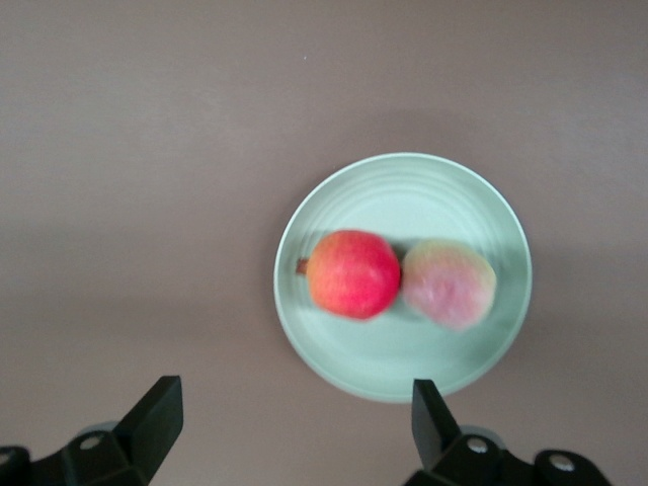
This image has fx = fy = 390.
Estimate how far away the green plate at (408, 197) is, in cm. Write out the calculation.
Real span: about 22.8 cm
Opposite edges: (275, 301), (528, 252)
Span in the image = sqrt((528 - 275)^2 + (301 - 252)^2) = 258 px
Depth = focal length * real span / span in the image = 390 * 22.8 / 258 = 34.5 cm
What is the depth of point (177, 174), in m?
0.369
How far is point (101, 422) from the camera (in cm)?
41.1
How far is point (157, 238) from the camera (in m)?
0.379
